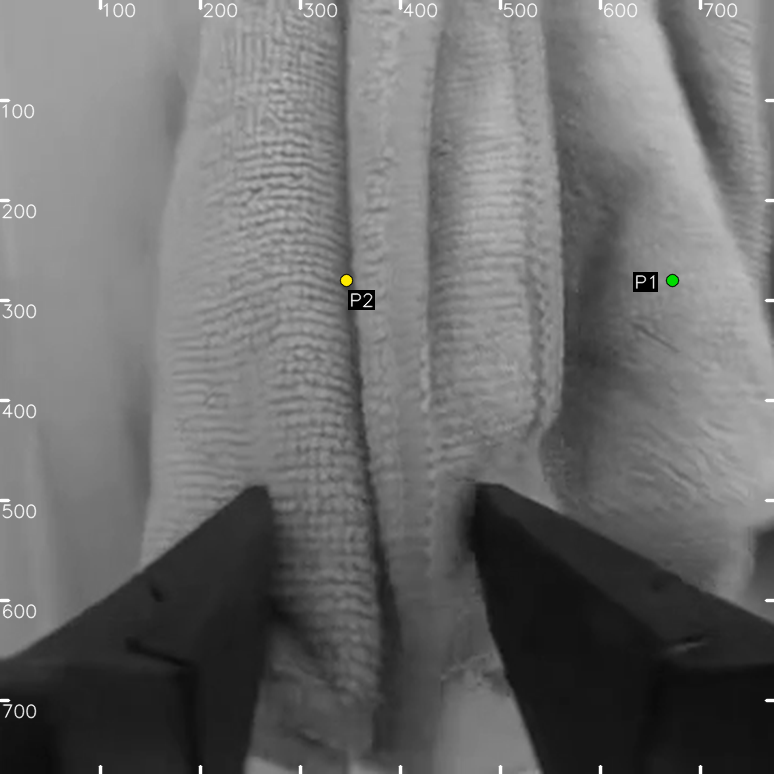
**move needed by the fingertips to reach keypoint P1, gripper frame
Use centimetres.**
5.1 cm to the right / 3.2 cm up / 2.1 cm forward

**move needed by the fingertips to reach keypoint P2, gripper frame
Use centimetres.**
0.5 cm to the left / 3.5 cm up / 0.4 cm forward

